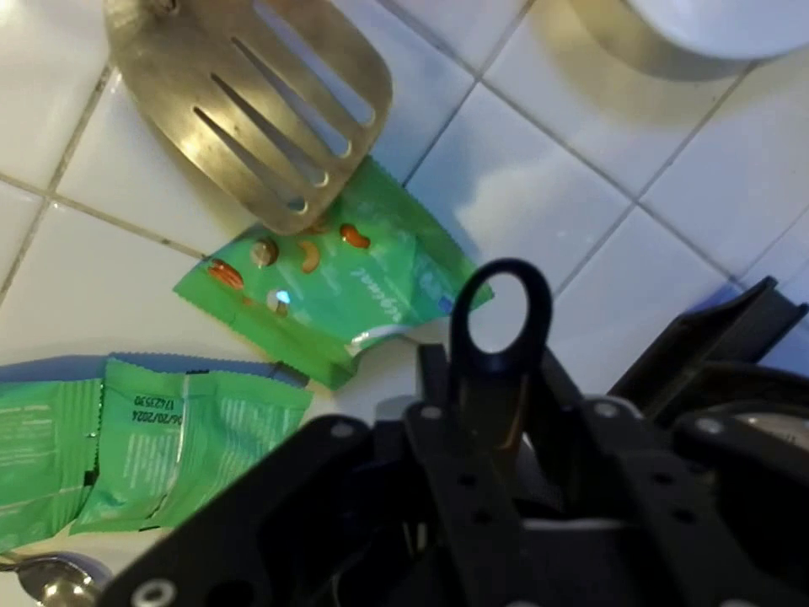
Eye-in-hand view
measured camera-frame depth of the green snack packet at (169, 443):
25 cm.
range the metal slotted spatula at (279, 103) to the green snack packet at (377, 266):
7 cm.
